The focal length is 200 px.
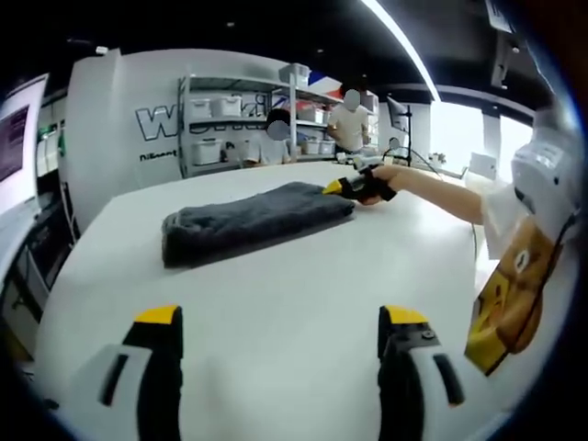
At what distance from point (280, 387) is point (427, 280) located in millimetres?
221

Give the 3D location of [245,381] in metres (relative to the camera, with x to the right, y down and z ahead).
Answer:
(-0.035, 0.123, 0.108)

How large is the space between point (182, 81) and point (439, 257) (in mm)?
2970

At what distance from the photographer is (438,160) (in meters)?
3.038

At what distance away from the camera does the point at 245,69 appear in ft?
8.016

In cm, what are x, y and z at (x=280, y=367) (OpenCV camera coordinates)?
(-0.9, 11.7, 12.2)

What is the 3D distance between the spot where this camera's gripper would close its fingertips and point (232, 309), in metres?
0.093

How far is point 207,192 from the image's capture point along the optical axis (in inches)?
25.40

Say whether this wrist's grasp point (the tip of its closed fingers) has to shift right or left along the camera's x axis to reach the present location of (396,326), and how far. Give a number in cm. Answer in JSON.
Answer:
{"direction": "right", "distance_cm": 5.4}

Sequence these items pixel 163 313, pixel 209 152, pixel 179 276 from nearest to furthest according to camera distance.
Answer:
pixel 163 313 < pixel 179 276 < pixel 209 152

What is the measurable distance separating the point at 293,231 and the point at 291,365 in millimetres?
242

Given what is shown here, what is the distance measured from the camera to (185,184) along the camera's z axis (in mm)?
838

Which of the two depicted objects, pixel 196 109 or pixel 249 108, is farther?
pixel 249 108

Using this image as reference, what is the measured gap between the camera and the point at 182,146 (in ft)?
6.820

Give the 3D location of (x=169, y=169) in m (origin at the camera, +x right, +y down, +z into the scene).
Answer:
(-1.546, -0.656, 2.037)

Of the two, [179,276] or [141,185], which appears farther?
[141,185]

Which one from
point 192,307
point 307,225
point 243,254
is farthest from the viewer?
point 307,225

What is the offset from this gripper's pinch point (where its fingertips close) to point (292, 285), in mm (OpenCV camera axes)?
(4, 25, 96)

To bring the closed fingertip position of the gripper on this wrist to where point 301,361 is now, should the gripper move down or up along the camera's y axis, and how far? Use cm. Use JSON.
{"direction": "down", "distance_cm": 6.4}

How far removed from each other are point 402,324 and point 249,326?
13.8cm

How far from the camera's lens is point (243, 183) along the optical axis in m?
0.766

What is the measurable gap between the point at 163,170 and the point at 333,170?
6.828 ft

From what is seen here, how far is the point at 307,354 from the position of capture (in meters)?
0.135

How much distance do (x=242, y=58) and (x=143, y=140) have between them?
2102 millimetres

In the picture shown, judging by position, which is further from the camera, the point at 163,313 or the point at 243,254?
the point at 243,254

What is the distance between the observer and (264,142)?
111.68 inches

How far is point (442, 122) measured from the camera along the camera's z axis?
12.351 feet
